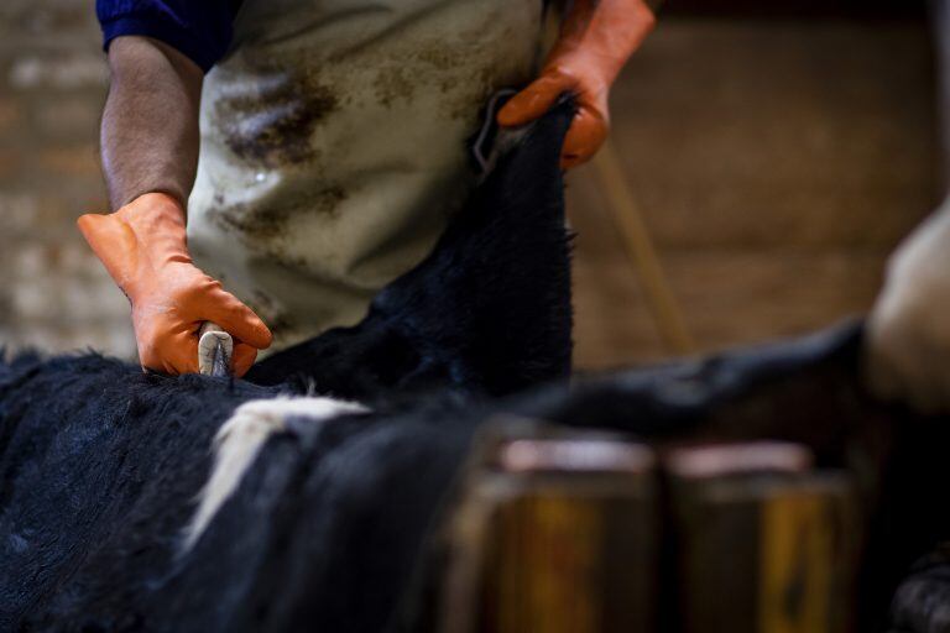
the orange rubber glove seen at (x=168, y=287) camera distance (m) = 1.614
